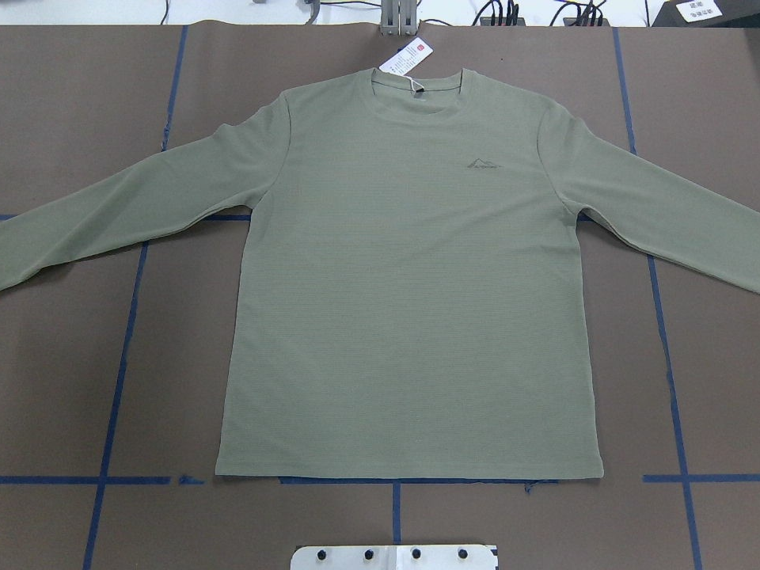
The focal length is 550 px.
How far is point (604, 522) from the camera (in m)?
0.739
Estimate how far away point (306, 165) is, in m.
0.930
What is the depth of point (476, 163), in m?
0.934
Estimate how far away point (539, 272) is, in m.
0.864
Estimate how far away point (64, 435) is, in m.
0.770
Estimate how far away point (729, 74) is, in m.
1.013
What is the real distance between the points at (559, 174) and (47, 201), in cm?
83.8
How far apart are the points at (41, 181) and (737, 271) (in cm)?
113.1
